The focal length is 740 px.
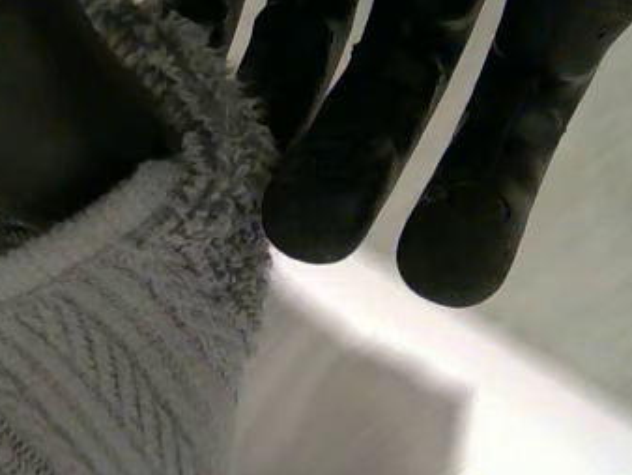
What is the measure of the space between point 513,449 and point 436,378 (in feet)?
0.224

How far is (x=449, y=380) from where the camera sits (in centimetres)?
51.9

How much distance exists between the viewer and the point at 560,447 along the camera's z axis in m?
0.506

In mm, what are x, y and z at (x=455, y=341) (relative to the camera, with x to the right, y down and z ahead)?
(107, 82, 587)

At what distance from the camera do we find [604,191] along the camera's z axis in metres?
0.624

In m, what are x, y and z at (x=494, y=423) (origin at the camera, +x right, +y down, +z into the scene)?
(0.116, 0.123, 0.493)

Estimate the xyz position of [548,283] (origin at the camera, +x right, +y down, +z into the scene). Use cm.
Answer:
(19.2, 4.0, 64.3)

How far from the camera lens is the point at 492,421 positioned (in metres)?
0.494

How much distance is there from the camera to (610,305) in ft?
2.067

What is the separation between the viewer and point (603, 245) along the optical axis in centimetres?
62.8

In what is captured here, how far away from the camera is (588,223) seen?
63.0cm

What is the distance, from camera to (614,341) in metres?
0.632

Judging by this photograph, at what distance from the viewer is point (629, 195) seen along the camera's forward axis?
2.028 feet

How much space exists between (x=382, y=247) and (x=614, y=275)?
0.618 feet
